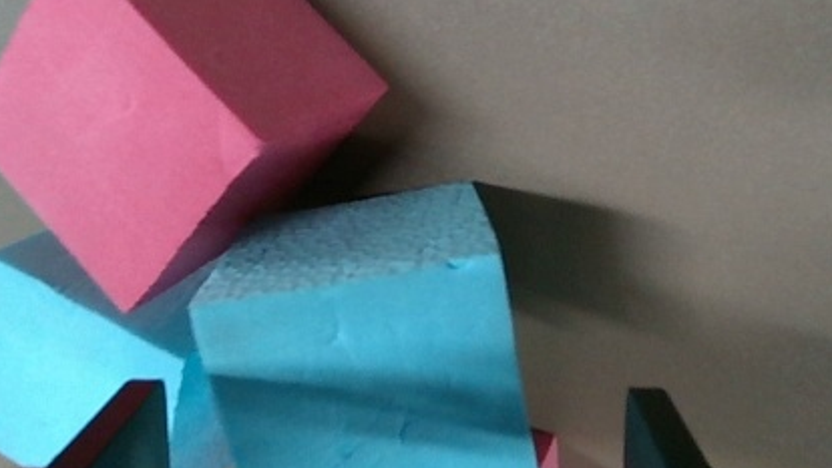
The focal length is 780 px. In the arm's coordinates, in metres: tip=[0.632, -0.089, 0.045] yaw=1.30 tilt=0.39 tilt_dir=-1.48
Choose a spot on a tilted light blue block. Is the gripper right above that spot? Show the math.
Tilted light blue block: pixel (370, 378)
Going straight down, the gripper lands at: (397, 427)
Error right in the image ≈ 0.001 m
Error up in the image ≈ 0.018 m
Image right, in the arm's axes = (cos(yaw), sin(yaw)) = (cos(1.30), sin(1.30)) = (0.267, 0.964)
Image up, in the arm's axes = (-sin(yaw), cos(yaw)) = (-0.964, 0.267)
Move = error right · image right + error up · image up = 0.001 · (0.267, 0.964) + 0.018 · (-0.964, 0.267) = (-0.017, 0.006) m
New position = tip + move = (0.632, -0.089) + (-0.017, 0.006) = (0.615, -0.083) m
Distance to move = √((-0.017)² + 0.006²) = 0.018 m
Lined up (within 0.02 m)? 0.018 < 0.02, so yes
